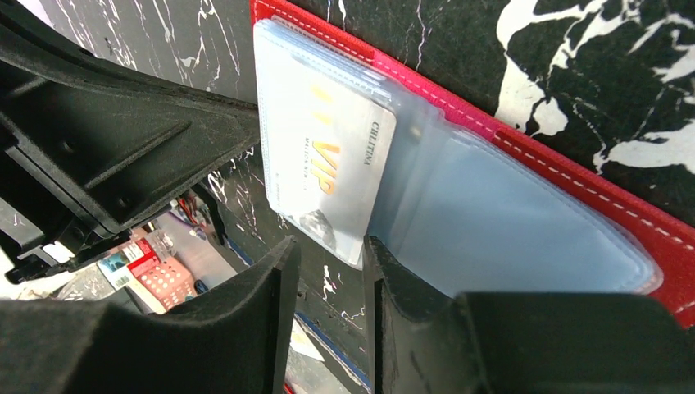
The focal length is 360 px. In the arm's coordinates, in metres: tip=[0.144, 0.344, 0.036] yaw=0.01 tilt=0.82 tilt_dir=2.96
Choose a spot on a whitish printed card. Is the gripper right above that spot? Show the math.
Whitish printed card: at (326, 129)
Spot straight below the gripper: (345, 231)
Gap right in the image ≈ -0.008 m
Gap up in the image ≈ 0.047 m
Image right, in the arm's axes = (cos(yaw), sin(yaw)) = (cos(0.01), sin(0.01)) = (1.000, 0.010)
Image up, in the arm's axes = (-sin(yaw), cos(yaw)) = (-0.010, 1.000)
Move = gap right × image right + gap up × image up = -0.008 × (1.000, 0.010) + 0.047 × (-0.010, 1.000) = (-0.008, 0.047) m
Target = tip + move = (0.144, 0.344) + (-0.008, 0.047) = (0.136, 0.391) m
Length of the move = √((-0.008)² + 0.047²) = 0.048 m
Lined up (within 0.02 m)? 0.048 ≥ 0.02, so no
